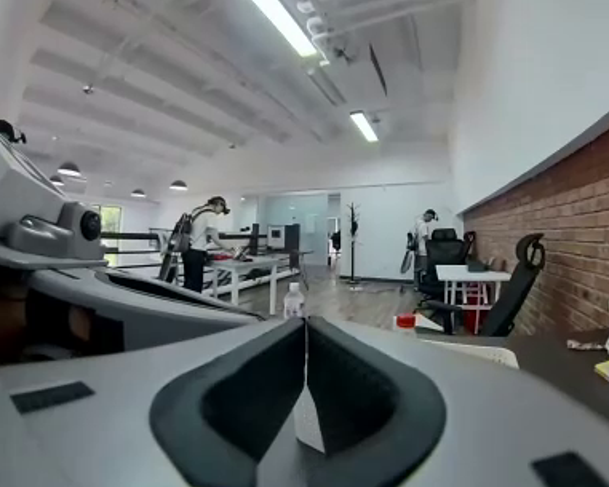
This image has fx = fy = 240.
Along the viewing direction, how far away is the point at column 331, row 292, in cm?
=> approximately 446.6 cm
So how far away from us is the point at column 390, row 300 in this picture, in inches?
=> approximately 151.8 in
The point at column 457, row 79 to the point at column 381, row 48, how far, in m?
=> approximately 1.077 m
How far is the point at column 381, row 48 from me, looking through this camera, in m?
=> approximately 2.210 m
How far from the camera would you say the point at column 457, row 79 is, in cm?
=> approximately 227.8 cm
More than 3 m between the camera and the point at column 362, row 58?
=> no
